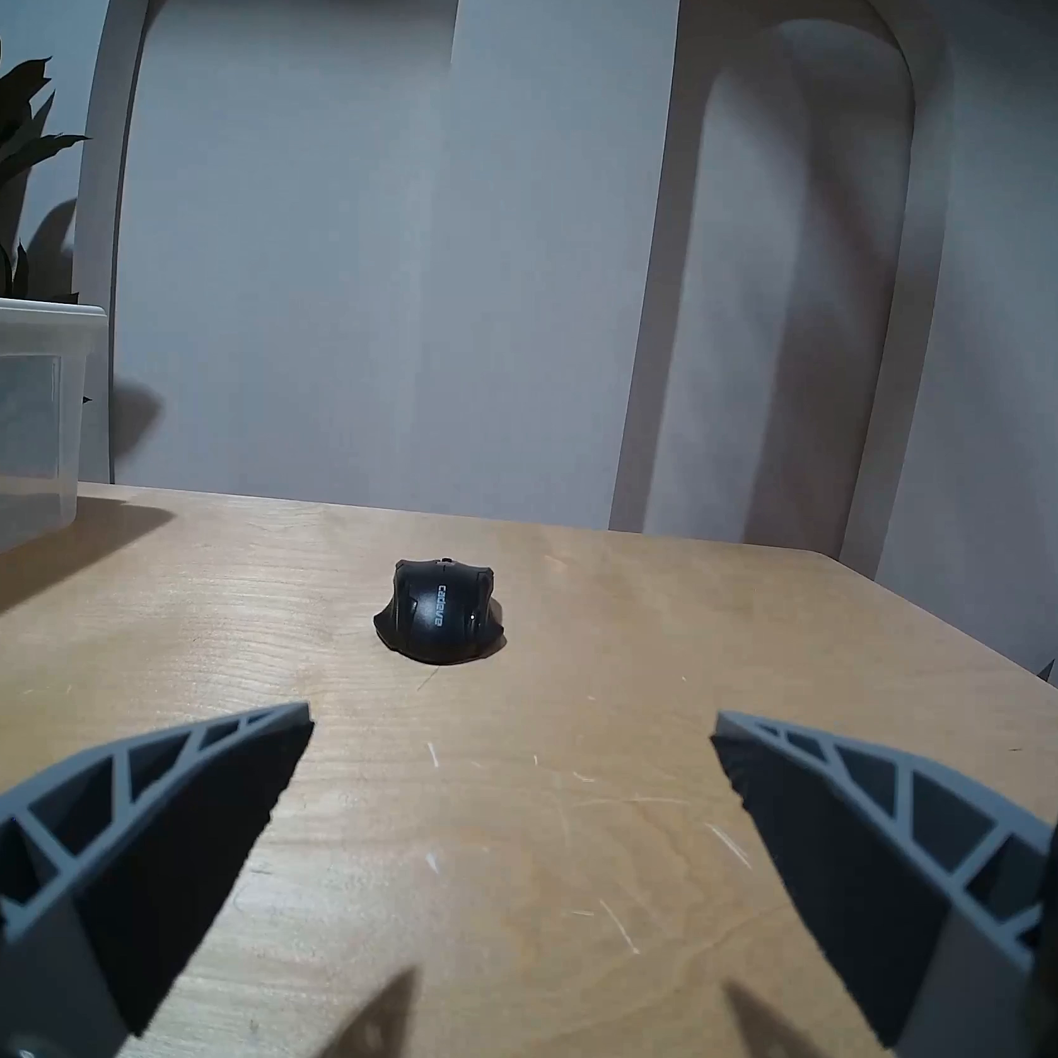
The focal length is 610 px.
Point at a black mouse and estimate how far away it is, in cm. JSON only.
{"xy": [439, 619], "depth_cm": 33.1}
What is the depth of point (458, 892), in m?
0.180
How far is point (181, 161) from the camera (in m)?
1.370
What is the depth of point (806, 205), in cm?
157.7
